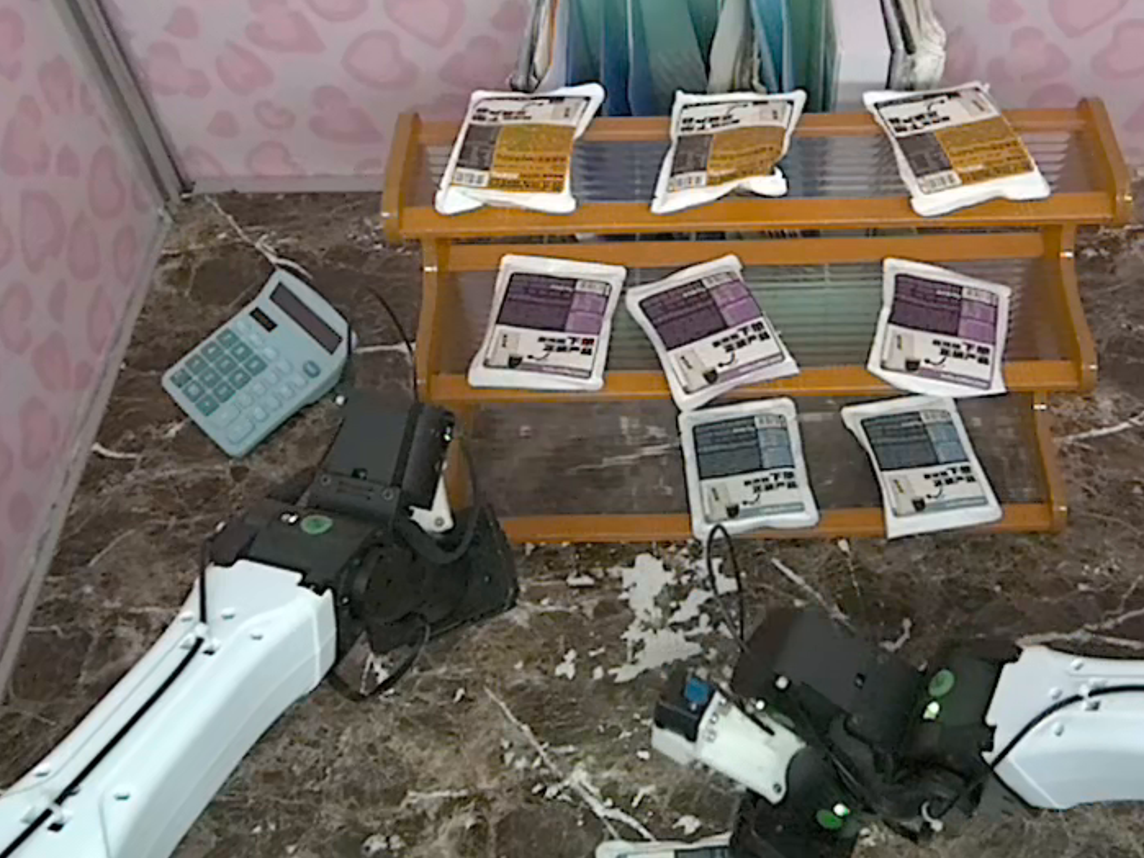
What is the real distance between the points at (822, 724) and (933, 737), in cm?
7.6
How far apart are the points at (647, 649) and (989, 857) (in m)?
0.28
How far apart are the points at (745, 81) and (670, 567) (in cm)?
39.1
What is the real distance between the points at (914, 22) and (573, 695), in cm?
58.2
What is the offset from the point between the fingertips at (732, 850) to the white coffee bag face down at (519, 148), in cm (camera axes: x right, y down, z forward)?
-14.2, -46.8, 0.5
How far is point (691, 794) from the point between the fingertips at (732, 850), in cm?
5.5
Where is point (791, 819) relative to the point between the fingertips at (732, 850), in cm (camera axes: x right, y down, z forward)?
3.3, -5.7, -8.3
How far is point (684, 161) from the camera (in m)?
0.81
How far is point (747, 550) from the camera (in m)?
0.97
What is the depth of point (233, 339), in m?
1.10
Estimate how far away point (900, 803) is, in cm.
63.8
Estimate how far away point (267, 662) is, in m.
0.54
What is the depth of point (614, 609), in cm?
94.5
